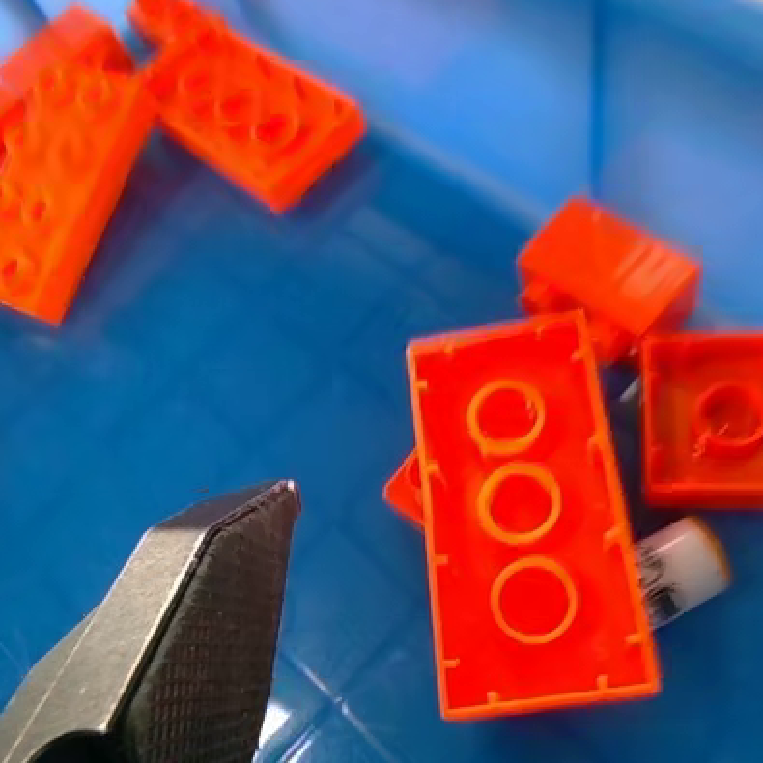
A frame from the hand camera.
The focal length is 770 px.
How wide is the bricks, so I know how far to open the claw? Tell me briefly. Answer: The physical width of the bricks comes out to 33 millimetres.
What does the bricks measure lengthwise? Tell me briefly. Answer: In the real world, the longest dimension of the bricks is about 64 millimetres.
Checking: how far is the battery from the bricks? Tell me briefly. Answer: A straight line from the battery to the bricks would be 30 millimetres long.
